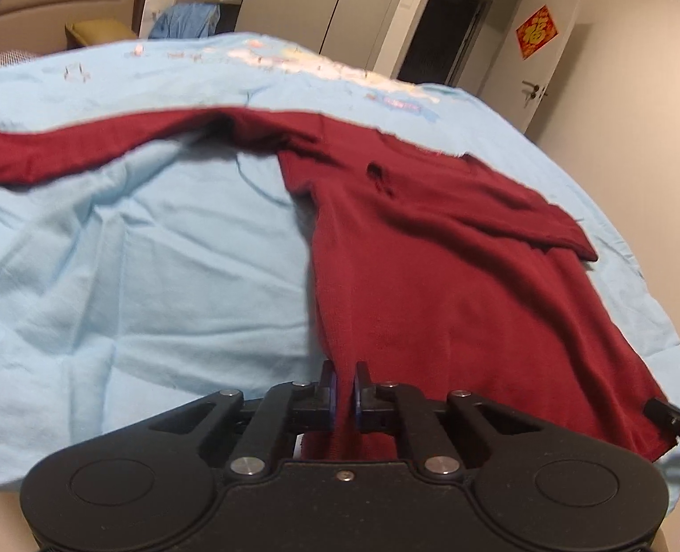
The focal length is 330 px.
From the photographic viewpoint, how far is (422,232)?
0.276 metres

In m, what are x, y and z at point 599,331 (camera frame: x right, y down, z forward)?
(0.275, 0.056, 0.269)

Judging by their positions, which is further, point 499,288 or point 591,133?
point 591,133

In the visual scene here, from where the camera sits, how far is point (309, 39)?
2.355 meters

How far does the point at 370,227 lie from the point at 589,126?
8.007 ft

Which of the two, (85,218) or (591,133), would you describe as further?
(591,133)

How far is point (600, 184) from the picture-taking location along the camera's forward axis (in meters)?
1.556

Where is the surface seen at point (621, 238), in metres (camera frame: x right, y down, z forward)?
(0.677, -0.100, 0.586)

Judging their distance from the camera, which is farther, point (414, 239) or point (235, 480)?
point (414, 239)

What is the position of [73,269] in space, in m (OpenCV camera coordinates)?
(-0.154, -0.006, 0.146)

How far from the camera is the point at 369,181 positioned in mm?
336

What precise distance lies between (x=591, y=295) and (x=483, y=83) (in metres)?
3.075

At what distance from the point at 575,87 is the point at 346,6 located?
1.983 meters

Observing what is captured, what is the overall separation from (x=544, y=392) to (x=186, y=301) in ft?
0.760

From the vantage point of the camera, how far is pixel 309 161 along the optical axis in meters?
0.332

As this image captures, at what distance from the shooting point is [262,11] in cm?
217.7

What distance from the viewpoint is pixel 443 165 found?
479mm

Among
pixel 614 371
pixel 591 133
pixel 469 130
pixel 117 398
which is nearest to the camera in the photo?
pixel 117 398

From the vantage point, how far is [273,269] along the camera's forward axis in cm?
20.8

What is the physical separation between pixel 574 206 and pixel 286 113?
26.06 inches

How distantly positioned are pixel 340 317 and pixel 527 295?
0.605ft

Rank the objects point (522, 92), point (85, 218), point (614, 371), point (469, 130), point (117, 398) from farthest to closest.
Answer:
point (522, 92)
point (469, 130)
point (614, 371)
point (85, 218)
point (117, 398)

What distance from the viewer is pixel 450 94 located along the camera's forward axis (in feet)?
4.747
